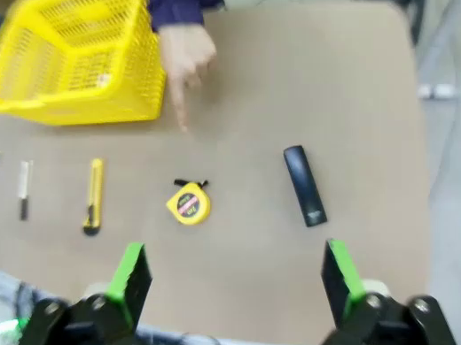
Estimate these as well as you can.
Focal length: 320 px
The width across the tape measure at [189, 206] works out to 61mm.
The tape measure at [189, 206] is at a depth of 495mm.
